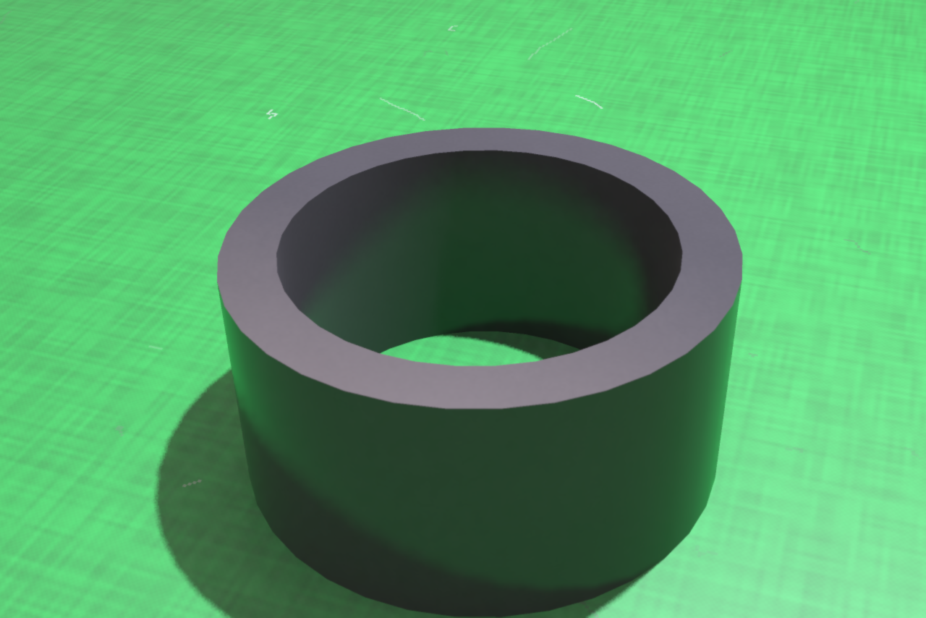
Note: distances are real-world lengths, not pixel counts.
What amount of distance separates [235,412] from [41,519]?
0.151ft

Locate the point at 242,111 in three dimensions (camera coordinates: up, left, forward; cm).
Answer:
(6.4, 7.1, 38.5)

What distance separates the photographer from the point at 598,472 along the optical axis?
0.647 ft

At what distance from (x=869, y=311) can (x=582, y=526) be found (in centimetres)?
12.0

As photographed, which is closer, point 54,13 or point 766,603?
point 766,603

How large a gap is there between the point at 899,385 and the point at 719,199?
0.287 feet

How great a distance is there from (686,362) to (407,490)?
51 millimetres

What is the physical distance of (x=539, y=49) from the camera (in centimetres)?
42.2

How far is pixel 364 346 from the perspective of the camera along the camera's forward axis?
0.27 meters

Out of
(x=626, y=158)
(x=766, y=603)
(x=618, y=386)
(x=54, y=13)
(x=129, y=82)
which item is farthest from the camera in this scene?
(x=54, y=13)

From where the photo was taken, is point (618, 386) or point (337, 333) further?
point (337, 333)

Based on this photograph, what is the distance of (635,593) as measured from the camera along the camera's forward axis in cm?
21.6

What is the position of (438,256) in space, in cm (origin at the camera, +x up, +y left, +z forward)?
(1.2, 0.6, 27.0)

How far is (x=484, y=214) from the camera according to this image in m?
0.27

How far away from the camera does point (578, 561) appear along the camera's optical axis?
8.19 inches

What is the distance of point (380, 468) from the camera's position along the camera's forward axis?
19.6cm

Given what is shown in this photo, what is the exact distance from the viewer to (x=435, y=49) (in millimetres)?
424

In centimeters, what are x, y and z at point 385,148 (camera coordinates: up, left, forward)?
(3.5, 1.7, 25.7)

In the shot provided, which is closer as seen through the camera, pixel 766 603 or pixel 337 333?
pixel 766 603

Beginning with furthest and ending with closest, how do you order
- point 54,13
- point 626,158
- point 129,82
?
point 54,13
point 129,82
point 626,158

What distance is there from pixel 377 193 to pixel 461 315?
4.1 cm

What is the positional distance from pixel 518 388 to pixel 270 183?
17.7cm

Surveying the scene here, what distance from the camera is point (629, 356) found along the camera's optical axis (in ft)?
0.64
